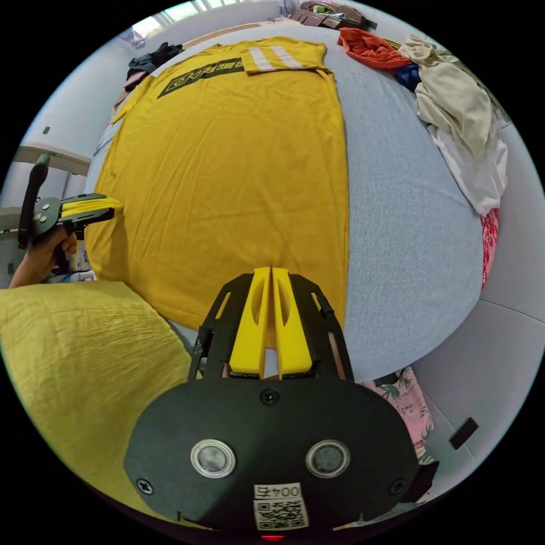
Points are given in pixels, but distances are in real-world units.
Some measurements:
The distance from point <133, 242> to point <201, 170> is 20.6 centimetres.
As the crow flies, point <339, 223> to point <166, 235> is 29.0 centimetres.
The estimated depth of point <384, 155> from the camera is 18.9 centimetres.
In this image, the depth of point <166, 235> is roughly 24.2 centimetres.
From where the picture was taken, point <133, 242> is about 25.4 centimetres away.
